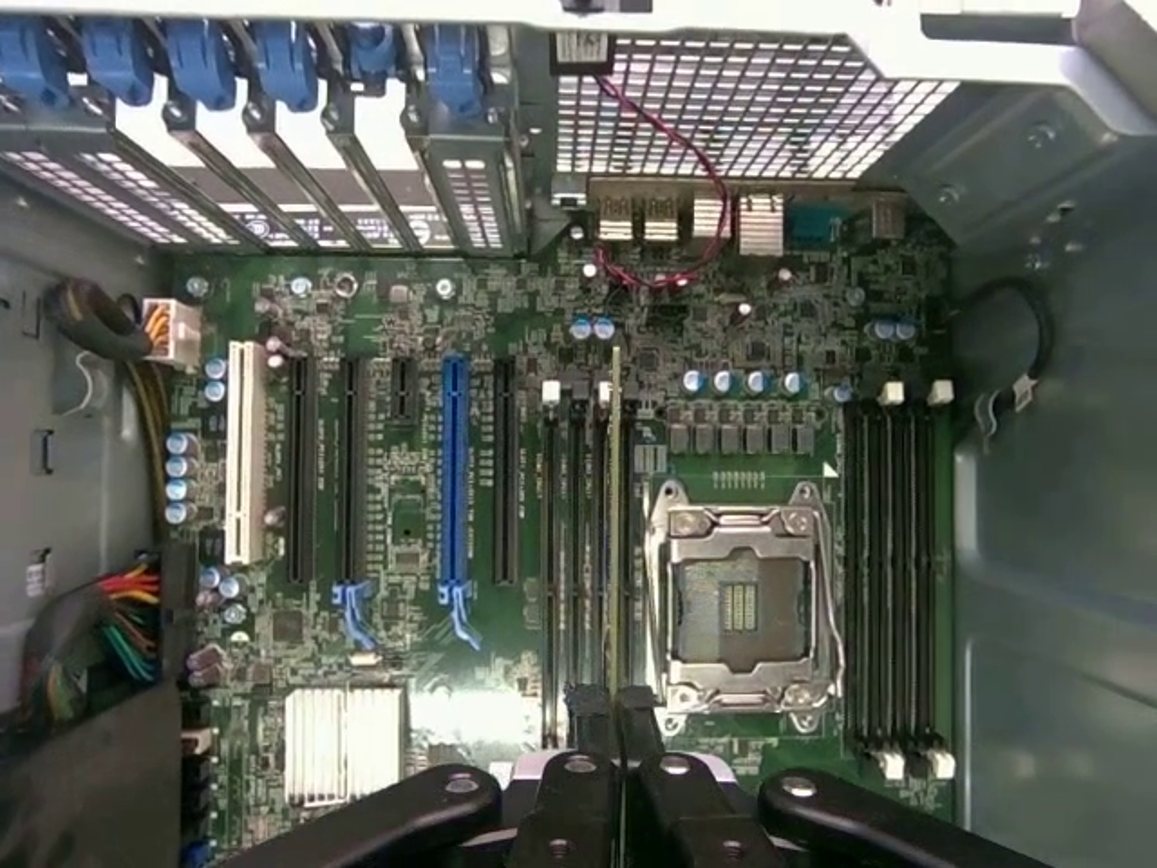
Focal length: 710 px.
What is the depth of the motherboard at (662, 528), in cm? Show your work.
Physical size ≈ 30.6 cm
Edge pixels: (197, 551), (950, 514)
Apparent size = √((950 − 197)² + (551 − 514)²) = 754 px
Distance from the camera = focal length × physical size ÷ apparent size = 710 × 30.6 ÷ 754 = 28.8 cm
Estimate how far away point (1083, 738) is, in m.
0.224
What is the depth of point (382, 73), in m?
0.179
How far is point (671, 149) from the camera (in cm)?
23.6
